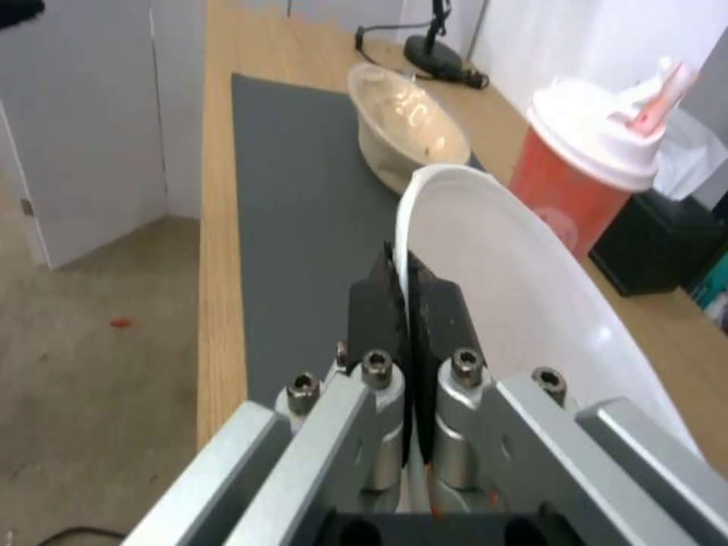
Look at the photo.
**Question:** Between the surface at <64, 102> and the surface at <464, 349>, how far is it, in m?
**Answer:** 1.33 m

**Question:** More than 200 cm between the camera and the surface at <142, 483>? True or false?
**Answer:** false

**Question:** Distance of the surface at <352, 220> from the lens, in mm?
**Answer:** 461 mm

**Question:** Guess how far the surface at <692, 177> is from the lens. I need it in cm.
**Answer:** 46 cm

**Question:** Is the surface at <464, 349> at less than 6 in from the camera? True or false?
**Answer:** true

